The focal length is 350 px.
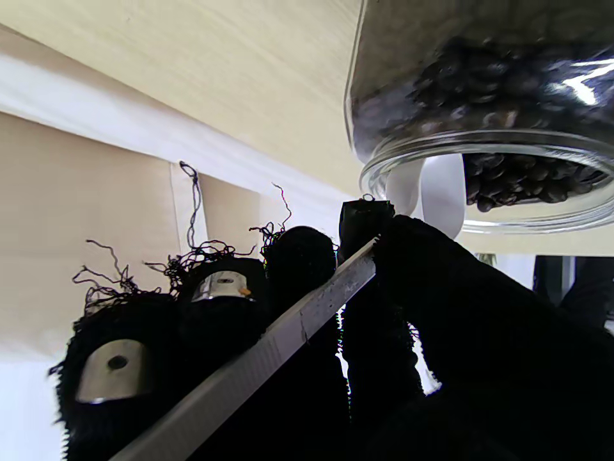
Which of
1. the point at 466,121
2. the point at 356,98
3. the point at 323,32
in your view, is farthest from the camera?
the point at 323,32

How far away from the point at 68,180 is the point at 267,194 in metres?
0.234

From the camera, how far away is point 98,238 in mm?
336

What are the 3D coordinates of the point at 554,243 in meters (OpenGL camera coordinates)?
(0.451, -0.024, -0.643)

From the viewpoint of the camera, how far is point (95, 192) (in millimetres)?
341

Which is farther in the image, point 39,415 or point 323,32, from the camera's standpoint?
point 39,415

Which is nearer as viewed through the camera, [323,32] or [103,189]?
[323,32]

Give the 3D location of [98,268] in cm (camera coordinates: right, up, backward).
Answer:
(-20.2, -3.7, -33.2)

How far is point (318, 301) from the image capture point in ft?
0.284

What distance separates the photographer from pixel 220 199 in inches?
17.16

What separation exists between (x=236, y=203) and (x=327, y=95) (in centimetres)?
18.8

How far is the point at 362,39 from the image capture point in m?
0.132

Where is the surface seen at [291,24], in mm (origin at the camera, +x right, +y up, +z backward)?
(-11, 149, -251)

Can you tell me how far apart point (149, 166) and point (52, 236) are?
0.119 meters

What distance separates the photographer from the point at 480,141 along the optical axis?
4.07 inches

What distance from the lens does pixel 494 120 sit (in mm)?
102

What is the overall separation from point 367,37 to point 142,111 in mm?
330

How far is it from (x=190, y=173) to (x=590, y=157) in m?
0.385

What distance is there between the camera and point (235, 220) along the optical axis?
44.5 centimetres

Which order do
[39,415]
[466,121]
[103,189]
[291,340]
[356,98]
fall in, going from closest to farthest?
[291,340] → [466,121] → [356,98] → [39,415] → [103,189]

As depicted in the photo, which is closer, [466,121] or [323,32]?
[466,121]

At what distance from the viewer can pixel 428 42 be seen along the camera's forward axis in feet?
0.339

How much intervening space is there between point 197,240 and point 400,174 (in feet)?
1.052
